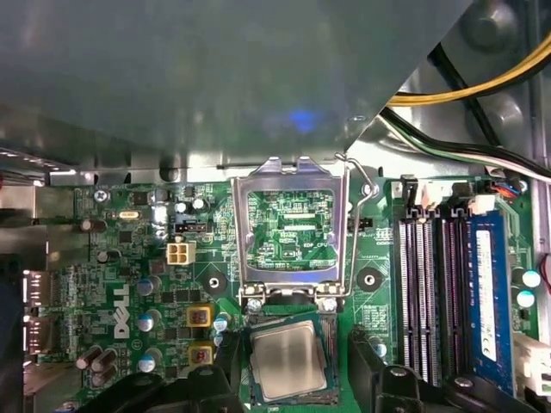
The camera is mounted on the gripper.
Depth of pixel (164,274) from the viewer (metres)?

0.167 m

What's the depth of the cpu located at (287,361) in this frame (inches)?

6.1 in

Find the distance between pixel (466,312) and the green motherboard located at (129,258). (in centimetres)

16.3 cm

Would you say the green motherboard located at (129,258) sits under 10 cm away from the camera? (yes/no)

no

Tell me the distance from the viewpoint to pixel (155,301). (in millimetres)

167 mm

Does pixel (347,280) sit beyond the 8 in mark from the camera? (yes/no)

no

